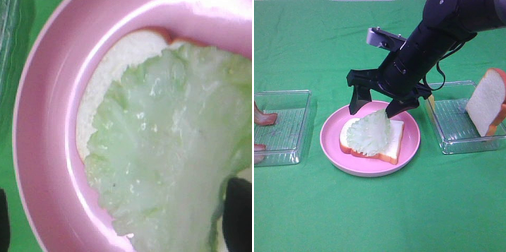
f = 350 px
### How far sideways must you move the gripper to be aligned with the plate @ (46, 102) in cm? Roughly is fine. Positive means left.
4

### Would the plate @ (46, 102) remain out ahead of the end effector after it moves 20 cm forward?
nope

